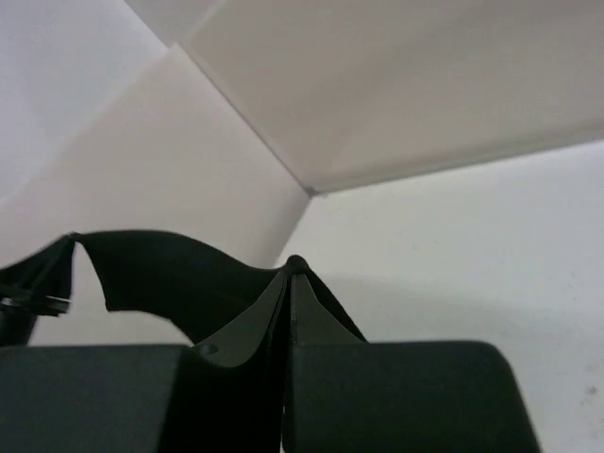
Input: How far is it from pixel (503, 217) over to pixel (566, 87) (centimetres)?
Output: 23.2 centimetres.
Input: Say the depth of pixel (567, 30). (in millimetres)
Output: 539 millimetres.
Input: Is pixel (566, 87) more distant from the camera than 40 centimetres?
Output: Yes.
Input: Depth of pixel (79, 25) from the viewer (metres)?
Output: 0.825 metres.
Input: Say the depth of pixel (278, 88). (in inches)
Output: 35.4 inches.
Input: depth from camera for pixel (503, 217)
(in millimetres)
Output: 639 millimetres.
